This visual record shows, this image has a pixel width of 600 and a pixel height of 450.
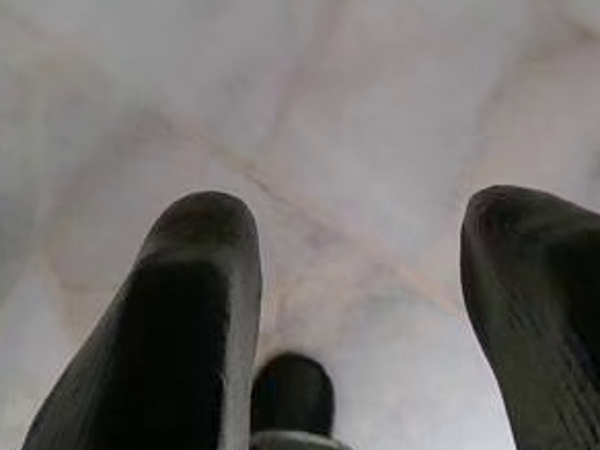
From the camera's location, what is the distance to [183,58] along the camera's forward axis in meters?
0.68

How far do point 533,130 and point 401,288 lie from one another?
0.17 m

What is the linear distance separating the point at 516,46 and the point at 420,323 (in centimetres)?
24.0

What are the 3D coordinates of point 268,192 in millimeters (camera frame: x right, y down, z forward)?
(-26, -26, 672)

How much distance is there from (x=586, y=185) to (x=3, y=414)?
1.637 ft

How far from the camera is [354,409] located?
65.7 cm

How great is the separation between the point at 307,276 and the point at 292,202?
0.198ft

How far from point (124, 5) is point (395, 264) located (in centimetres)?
31.3

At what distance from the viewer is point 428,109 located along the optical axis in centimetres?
67.4

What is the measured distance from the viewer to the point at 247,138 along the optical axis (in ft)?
2.22

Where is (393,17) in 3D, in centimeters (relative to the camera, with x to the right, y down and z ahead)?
(7.8, -17.2, 68.2)

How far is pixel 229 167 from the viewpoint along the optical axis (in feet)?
2.21

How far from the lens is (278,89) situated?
679 mm

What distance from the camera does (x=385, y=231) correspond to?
26.26 inches

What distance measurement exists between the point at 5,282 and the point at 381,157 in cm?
32.2

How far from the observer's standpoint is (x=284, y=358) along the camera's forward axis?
0.66 meters

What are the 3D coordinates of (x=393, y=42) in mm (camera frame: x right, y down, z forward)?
(77, -151, 680)

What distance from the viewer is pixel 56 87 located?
2.241 feet
